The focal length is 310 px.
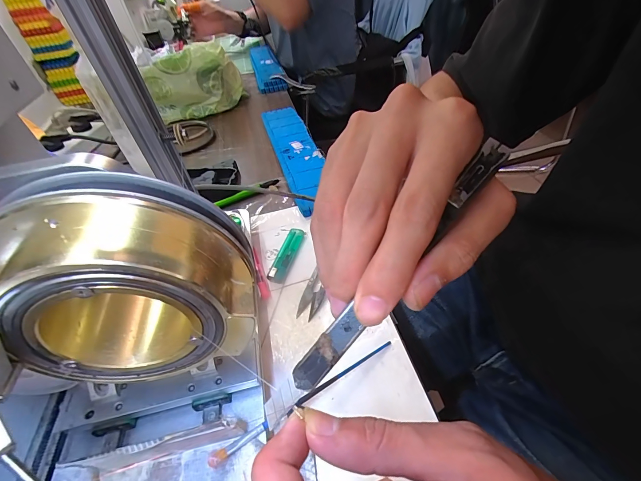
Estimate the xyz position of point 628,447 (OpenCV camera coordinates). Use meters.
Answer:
(0.253, 0.171, 0.252)

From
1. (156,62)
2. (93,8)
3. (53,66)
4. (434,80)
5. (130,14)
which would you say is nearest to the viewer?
(93,8)

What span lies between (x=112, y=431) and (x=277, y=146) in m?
0.449

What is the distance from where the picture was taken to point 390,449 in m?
0.107

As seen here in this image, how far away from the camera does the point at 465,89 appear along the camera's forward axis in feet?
1.022

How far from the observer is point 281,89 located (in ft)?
2.523

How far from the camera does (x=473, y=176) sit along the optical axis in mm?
123

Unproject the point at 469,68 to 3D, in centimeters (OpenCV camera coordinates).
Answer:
(14.7, -17.0, 30.2)

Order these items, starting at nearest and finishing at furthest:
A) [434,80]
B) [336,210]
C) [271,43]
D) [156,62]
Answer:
[336,210] < [434,80] < [156,62] < [271,43]

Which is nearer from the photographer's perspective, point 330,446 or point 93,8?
point 330,446

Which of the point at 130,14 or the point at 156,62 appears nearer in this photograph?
the point at 156,62

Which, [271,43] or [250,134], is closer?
[250,134]

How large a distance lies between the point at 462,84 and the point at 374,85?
78.2 centimetres

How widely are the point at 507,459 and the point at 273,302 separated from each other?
24.8 centimetres

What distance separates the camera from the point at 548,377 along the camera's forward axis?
0.308m

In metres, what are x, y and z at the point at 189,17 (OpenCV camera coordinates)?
(-0.387, -0.658, 0.904)

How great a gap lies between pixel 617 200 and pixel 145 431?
41.7cm

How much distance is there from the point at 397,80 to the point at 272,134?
630 millimetres

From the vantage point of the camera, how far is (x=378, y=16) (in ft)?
3.510

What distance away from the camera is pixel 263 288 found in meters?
0.329

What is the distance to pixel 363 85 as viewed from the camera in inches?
39.76

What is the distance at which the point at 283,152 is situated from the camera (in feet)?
1.730

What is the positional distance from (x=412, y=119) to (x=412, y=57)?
98.6cm
